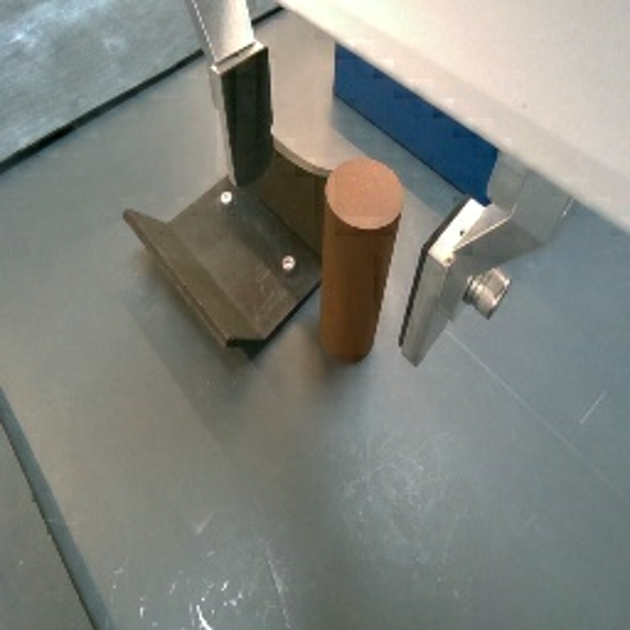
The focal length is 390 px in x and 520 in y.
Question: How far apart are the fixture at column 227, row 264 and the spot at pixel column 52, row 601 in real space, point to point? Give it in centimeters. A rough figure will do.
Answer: Close to 18 cm.

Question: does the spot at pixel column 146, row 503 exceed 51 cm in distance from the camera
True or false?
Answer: False

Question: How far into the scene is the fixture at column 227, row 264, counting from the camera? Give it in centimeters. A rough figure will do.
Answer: Roughly 30 cm from the viewpoint.

